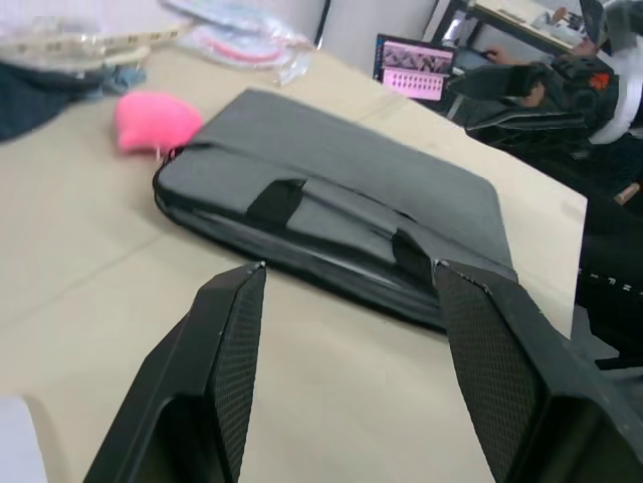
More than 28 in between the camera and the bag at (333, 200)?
no
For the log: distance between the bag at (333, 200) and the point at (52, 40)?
16.5 in
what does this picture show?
it shows two black gripper fingers in front of a flat grey case with dark straps, lying on a cream-coloured table with a pink item next to it.
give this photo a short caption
a gripper reaches toward a grey zip-up case on a pale table.
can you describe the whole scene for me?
a flat grey case with black straps lies on a light tabletop, with a bright pink rounded item beside it and some clear plastic packaging and dark fabric farther back. two black gripper fingers come in from the bottom of the view. in the background there's an open laptop with a pinkish screen, and another dark mechanical device at the upper right.
